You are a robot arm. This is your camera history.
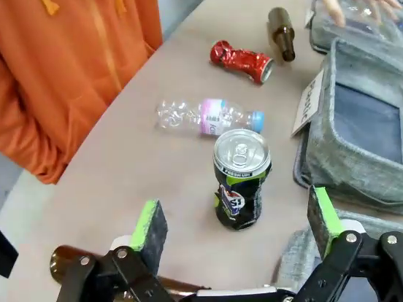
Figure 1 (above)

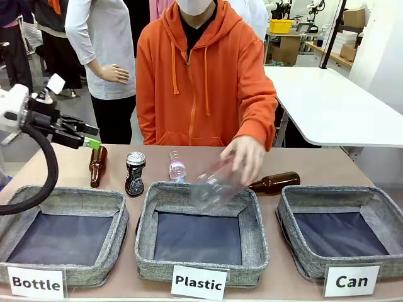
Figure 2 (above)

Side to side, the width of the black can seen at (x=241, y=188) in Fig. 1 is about 1.9 inches.
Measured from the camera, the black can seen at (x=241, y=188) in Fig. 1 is 10.1 inches away.
